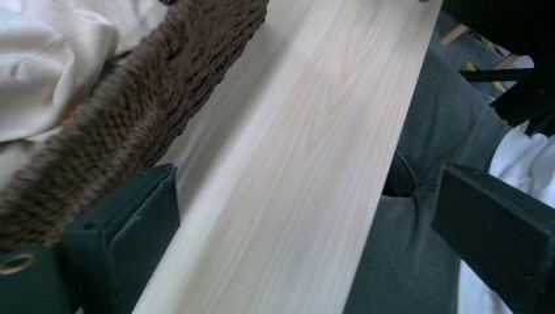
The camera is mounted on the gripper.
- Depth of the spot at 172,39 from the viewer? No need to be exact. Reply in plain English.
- Roughly 11 centimeters from the viewpoint.
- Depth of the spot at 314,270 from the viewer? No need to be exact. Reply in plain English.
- Roughly 20 centimeters from the viewpoint.
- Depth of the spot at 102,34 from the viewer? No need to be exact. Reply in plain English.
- Roughly 17 centimeters from the viewpoint.
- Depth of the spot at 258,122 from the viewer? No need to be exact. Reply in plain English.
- Roughly 22 centimeters from the viewpoint.
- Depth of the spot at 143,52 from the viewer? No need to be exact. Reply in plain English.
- Roughly 10 centimeters from the viewpoint.
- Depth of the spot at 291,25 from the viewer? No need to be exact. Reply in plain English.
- Roughly 27 centimeters from the viewpoint.
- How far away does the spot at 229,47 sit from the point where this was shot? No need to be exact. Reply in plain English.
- It's roughly 21 centimeters from the lens.
